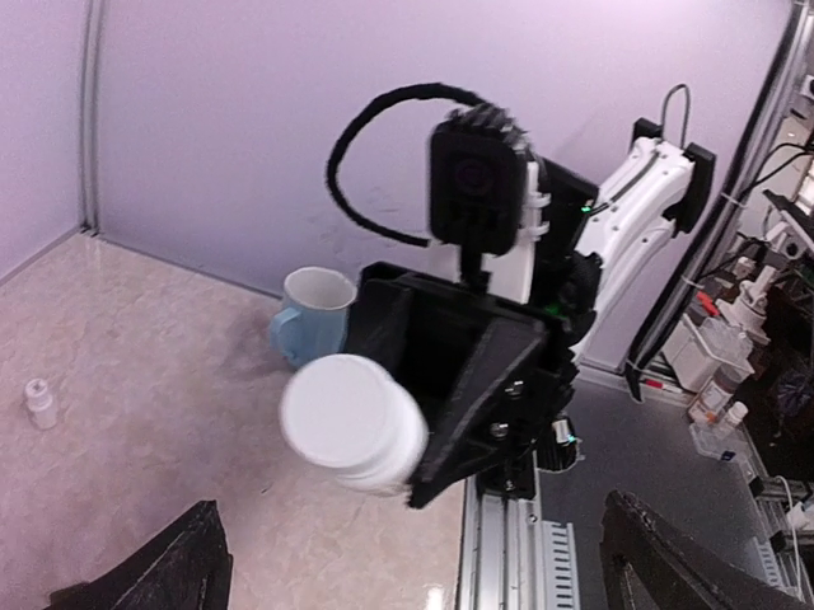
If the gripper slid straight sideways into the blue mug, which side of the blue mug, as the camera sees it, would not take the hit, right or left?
Left
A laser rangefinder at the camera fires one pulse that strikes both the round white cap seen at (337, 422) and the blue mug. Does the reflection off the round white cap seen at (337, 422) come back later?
No
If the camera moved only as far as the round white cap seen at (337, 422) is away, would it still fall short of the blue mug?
Yes
